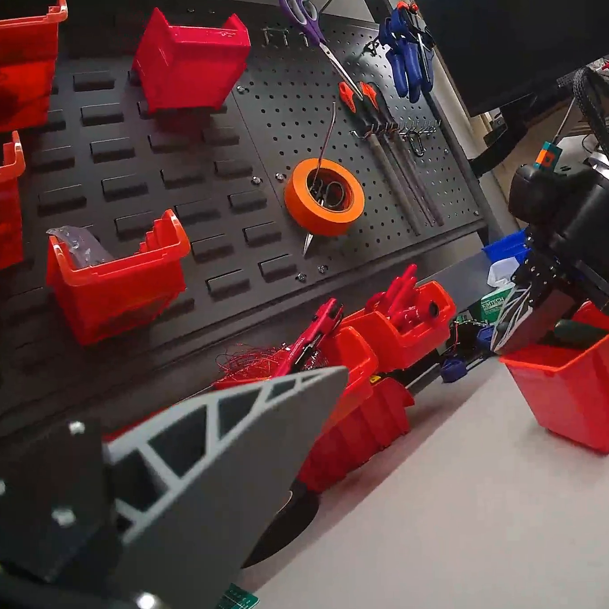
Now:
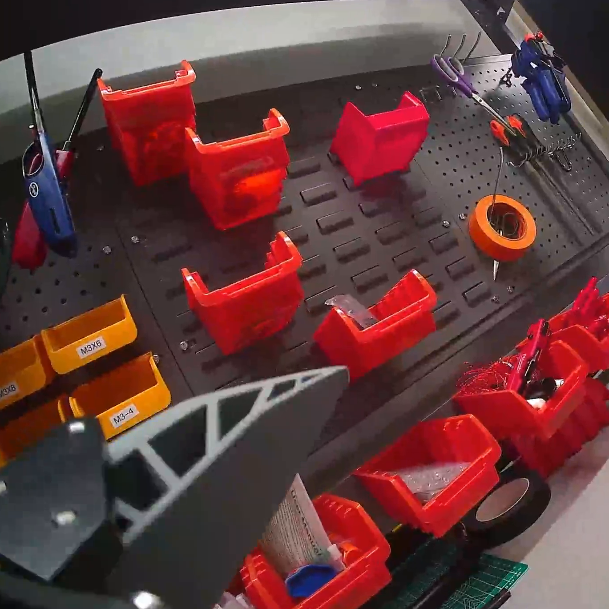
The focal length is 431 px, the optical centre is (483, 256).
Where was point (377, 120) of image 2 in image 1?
[181, 33]
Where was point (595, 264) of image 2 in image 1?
[432, 259]
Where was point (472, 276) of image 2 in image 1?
[275, 245]
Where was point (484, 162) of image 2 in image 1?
[323, 123]
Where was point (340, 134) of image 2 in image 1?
[143, 47]
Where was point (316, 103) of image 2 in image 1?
[135, 15]
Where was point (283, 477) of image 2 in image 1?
on the gripper
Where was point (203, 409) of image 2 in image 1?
on the gripper
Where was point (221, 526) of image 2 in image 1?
on the gripper
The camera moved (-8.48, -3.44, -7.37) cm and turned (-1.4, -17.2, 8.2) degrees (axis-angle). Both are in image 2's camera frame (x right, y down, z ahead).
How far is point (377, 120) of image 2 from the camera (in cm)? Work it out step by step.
Match in image 1: (181, 33)
Lens distortion: too large to triangulate
Estimated depth: about 58.0 cm
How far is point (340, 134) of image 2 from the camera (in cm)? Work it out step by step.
Match in image 1: (143, 47)
Lens distortion: too large to triangulate
Estimated depth: about 63.5 cm
